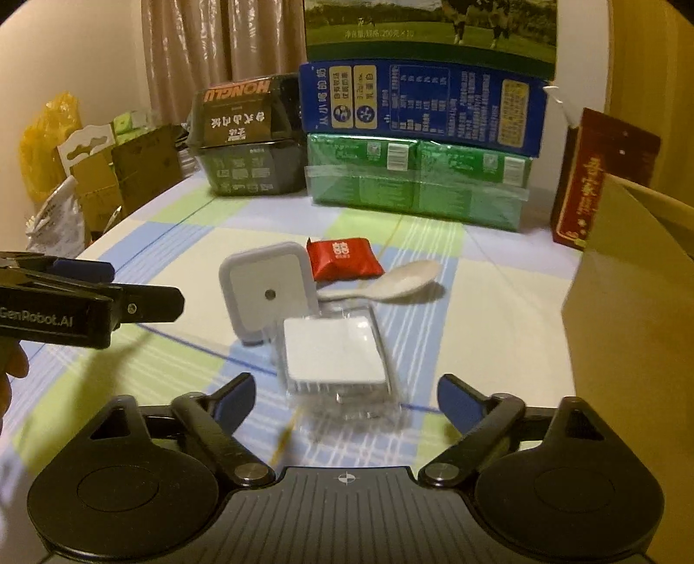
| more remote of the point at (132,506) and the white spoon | The white spoon |
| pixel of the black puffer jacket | Black puffer jacket not visible |
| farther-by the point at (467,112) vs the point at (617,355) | 15.6 centimetres |
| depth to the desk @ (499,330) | 23.3 centimetres |
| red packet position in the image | (343,258) |
